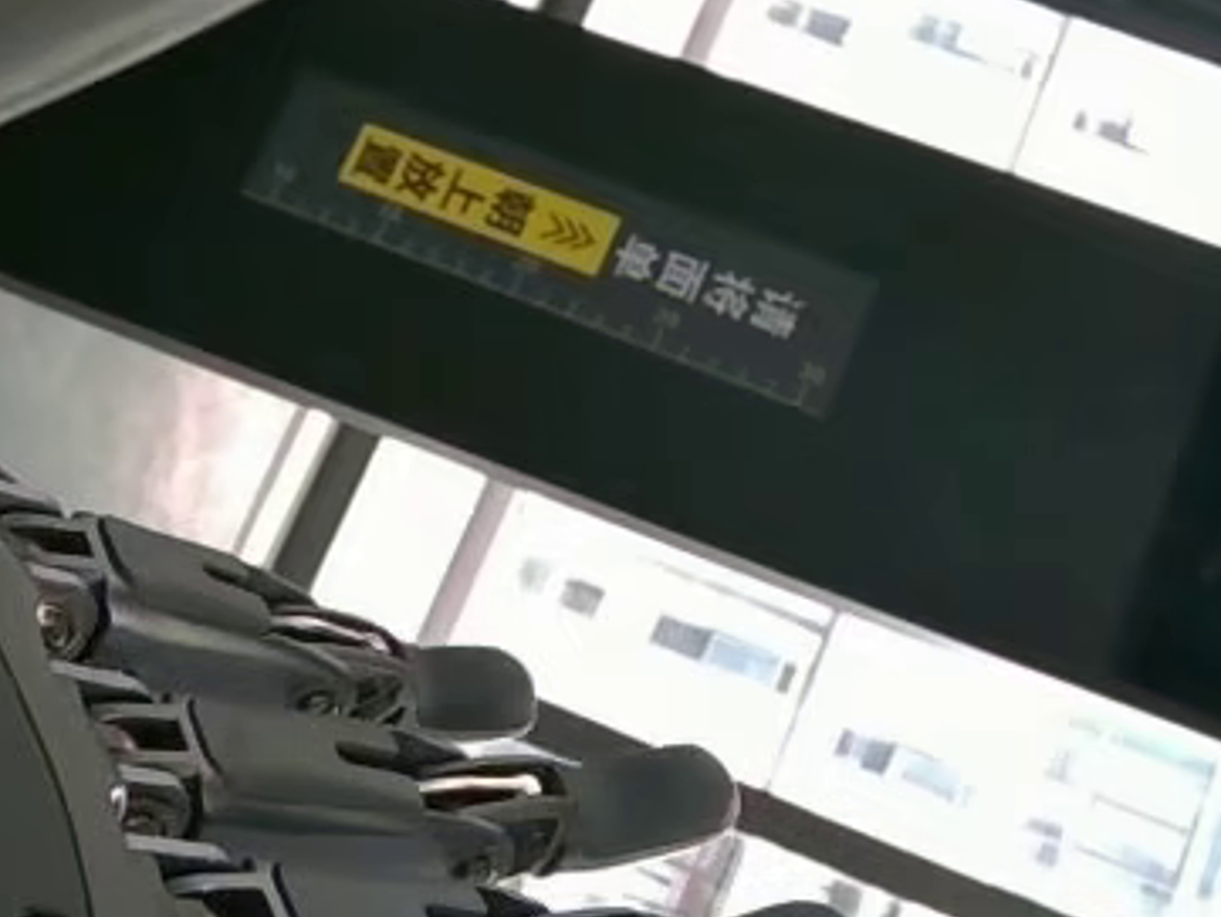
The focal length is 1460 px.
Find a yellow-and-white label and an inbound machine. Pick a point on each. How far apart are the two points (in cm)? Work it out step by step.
Yellow-and-white label: pixel (583, 248), depth ≈ 44.9 cm
Inbound machine: pixel (1124, 451), depth ≈ 42.3 cm
Gap across the image ≈ 17.1 cm
Depth gap = 44.9 − 42.3 = 2.6 cm
Straight-line distance = √(gap across the image² + depth gap²) = √(17.1² + 2.6²) = 17.3 cm
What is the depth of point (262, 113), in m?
0.47
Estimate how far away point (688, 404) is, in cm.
43.8
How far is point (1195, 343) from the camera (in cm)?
42.7
